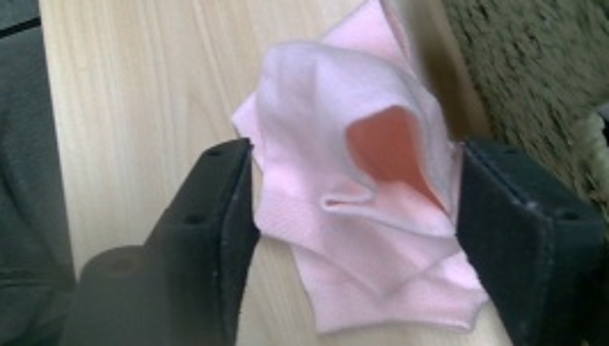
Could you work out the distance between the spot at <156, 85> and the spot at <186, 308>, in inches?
7.3 in
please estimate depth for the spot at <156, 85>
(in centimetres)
24.2 cm
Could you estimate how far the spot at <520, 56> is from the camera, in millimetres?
158 mm
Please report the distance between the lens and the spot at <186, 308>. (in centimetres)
7.5 cm
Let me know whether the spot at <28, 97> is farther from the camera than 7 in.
yes
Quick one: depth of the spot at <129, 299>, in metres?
0.063 m
